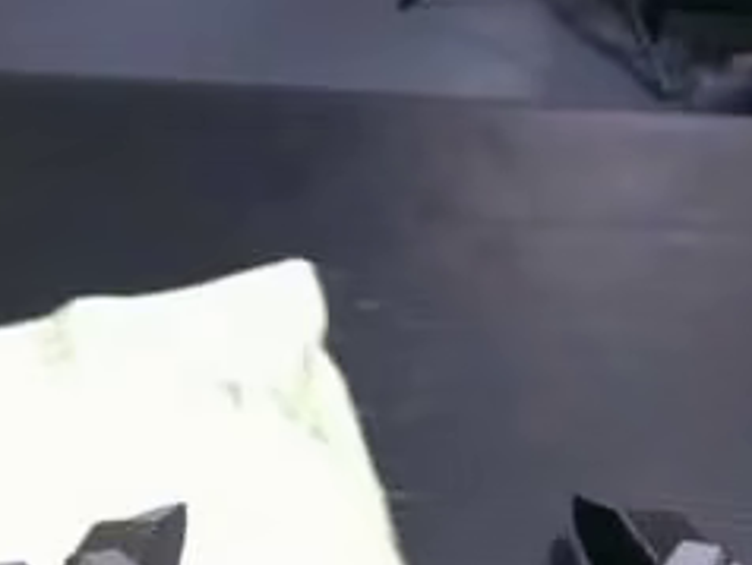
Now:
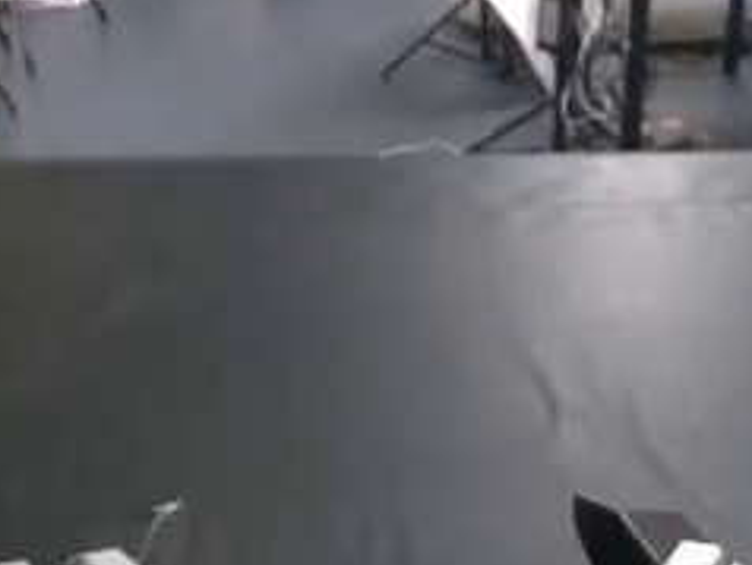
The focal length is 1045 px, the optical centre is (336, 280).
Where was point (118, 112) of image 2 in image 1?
out of view
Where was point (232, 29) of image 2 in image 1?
out of view
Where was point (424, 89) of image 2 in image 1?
out of view
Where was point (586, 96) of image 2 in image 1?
out of view
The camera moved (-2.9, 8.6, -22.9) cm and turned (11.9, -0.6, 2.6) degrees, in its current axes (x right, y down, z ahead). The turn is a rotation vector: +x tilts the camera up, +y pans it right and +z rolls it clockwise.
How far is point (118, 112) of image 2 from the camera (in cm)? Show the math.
In image 1: out of view, so can't triangulate
Depth ~ 331.4 cm
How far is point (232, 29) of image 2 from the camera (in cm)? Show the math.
In image 1: out of view, so can't triangulate
Depth ~ 412.7 cm
